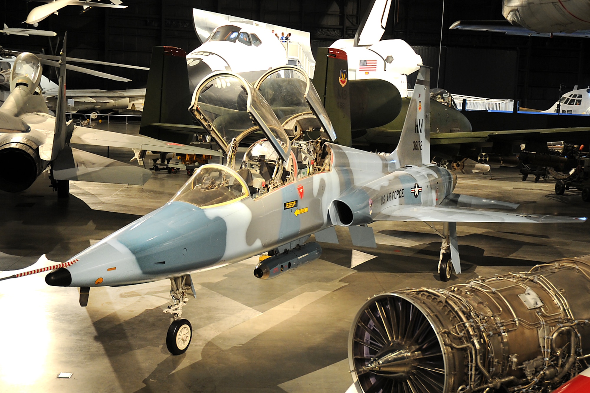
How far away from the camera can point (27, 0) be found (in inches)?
1096

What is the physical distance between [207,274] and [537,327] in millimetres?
5150

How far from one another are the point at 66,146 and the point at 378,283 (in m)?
7.60

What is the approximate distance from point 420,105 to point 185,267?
572cm

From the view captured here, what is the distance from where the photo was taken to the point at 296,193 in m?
5.86

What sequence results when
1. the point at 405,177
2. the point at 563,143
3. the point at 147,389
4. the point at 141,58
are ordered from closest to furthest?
the point at 147,389, the point at 405,177, the point at 563,143, the point at 141,58

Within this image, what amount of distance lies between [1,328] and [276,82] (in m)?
4.08

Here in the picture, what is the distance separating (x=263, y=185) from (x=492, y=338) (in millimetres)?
3482

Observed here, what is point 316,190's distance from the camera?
6.21 meters

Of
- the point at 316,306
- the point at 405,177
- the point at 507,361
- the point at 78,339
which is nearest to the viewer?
the point at 507,361

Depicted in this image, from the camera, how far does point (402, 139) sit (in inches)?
333

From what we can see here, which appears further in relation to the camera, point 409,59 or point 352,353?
point 409,59

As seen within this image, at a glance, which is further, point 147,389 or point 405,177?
point 405,177

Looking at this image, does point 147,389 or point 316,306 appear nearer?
point 147,389

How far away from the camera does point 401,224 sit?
10898 mm

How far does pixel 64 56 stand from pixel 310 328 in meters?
8.07

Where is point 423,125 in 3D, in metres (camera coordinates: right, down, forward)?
(2.26, -1.25, 8.89)

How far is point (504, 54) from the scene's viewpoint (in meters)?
34.3

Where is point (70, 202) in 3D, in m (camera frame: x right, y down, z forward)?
(-5.18, 0.13, 11.69)

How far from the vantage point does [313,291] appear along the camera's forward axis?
6551 millimetres

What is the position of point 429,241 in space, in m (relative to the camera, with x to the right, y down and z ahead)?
(2.54, 0.84, 9.54)

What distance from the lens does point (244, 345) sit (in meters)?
4.92

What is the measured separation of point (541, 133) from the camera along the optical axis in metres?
11.0
